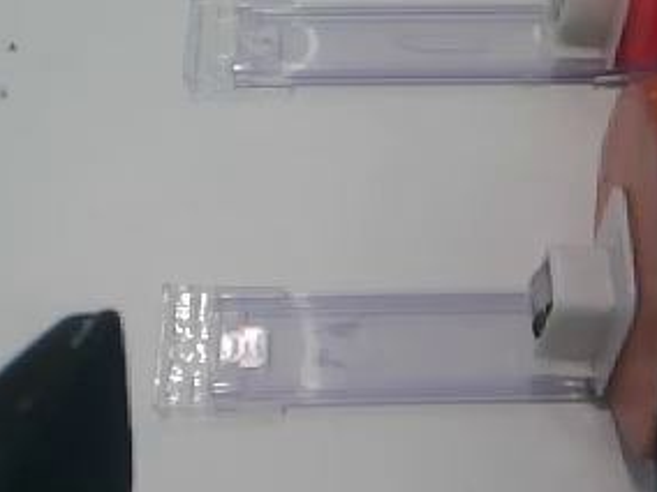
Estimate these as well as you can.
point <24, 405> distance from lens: 9.8 cm
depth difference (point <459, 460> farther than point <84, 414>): 21.5 cm
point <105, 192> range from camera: 36.7 cm
